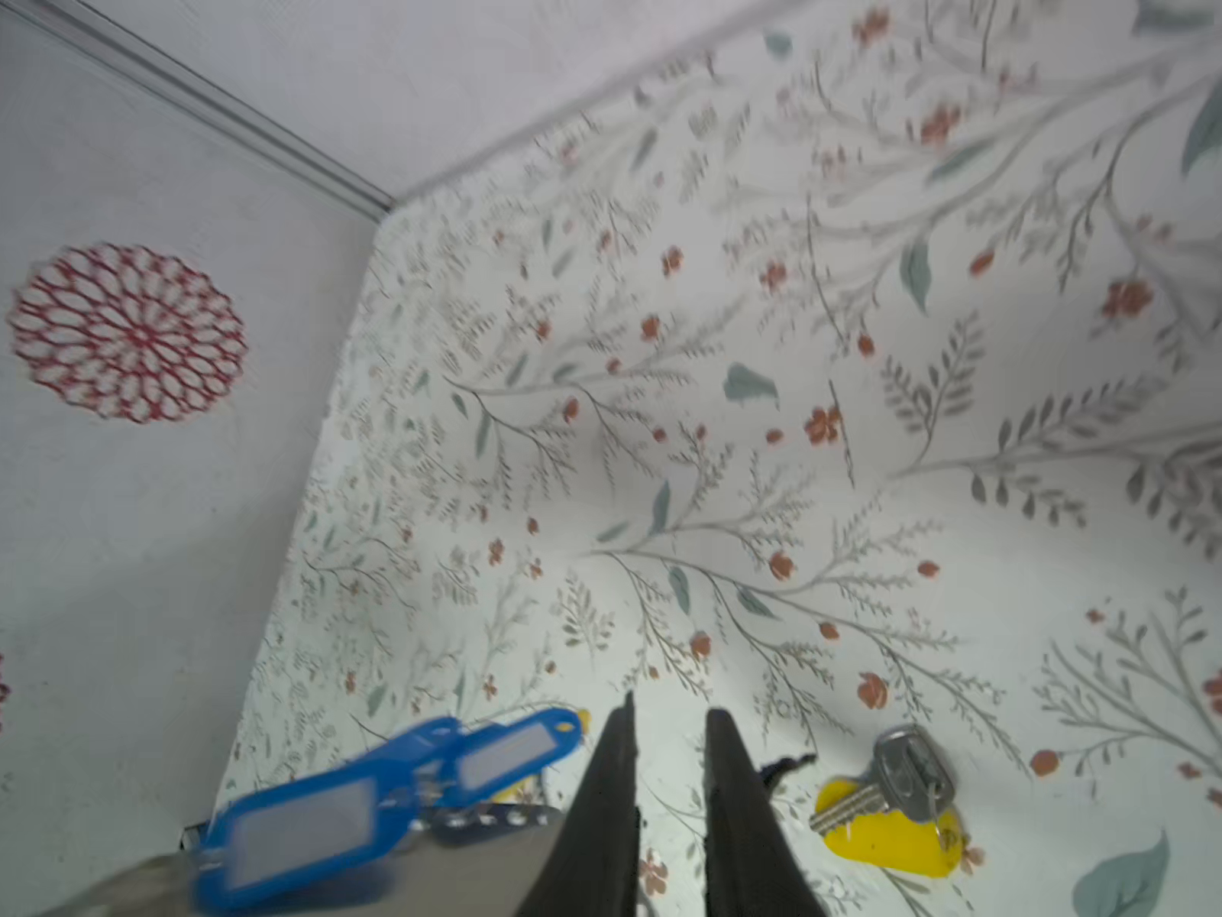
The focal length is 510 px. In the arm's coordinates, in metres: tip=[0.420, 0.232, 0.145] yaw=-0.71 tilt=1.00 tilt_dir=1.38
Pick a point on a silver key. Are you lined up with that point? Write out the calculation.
Silver key: pixel (907, 770)
Where the gripper would land if lowered vertically: (878, 692)
Gap right in the picture ~ 0.007 m
Gap up in the picture ~ -0.023 m
Picture right, in the arm's axes = (cos(yaw), sin(yaw)) = (cos(-0.71), sin(-0.71)) = (0.758, -0.652)
Picture up, in the arm's axes = (-sin(yaw), cos(yaw)) = (0.652, 0.758)
Move = gap right * picture right + gap up * picture up = 0.007 * (0.758, -0.652) + (-0.023) * (0.652, 0.758) = (-0.010, -0.022) m
Goal = tip + move = (0.420, 0.232) + (-0.010, -0.022) = (0.410, 0.210) m
Distance to move = sqrt((-0.010)**2 + (-0.022)**2) = 0.024 m
Lined up (within 0.02 m)? 0.024 >= 0.02, so no
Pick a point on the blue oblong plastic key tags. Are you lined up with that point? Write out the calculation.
Blue oblong plastic key tags: pixel (300, 841)
Where the gripper would land if lowered vertically: (878, 692)
Gap right in the picture ~ -0.103 m
Gap up in the picture ~ -0.028 m
Picture right, in the arm's axes = (cos(yaw), sin(yaw)) = (cos(-0.71), sin(-0.71)) = (0.758, -0.652)
Picture up, in the arm's axes = (-sin(yaw), cos(yaw)) = (0.652, 0.758)
Move = gap right * picture right + gap up * picture up = -0.103 * (0.758, -0.652) + (-0.028) * (0.652, 0.758) = (-0.096, 0.046) m
Goal = tip + move = (0.420, 0.232) + (-0.096, 0.046) = (0.324, 0.278) m
Distance to move = sqrt((-0.096)**2 + 0.046**2) = 0.106 m
Lined up (within 0.02 m)? 0.106 >= 0.02, so no
